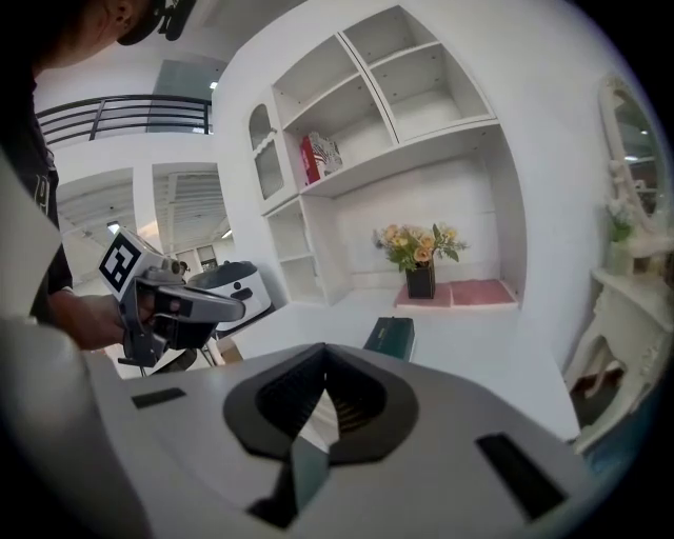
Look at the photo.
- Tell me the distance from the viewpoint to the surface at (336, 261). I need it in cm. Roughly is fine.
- Estimated at 77cm.
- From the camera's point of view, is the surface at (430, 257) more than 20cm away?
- yes
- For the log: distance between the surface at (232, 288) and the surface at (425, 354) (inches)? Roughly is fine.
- approx 43in
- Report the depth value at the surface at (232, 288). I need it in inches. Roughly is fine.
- Depth: 38in.
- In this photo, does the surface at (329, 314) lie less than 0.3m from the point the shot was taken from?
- no
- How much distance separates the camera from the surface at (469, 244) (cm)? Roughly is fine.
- Maybe 51cm.
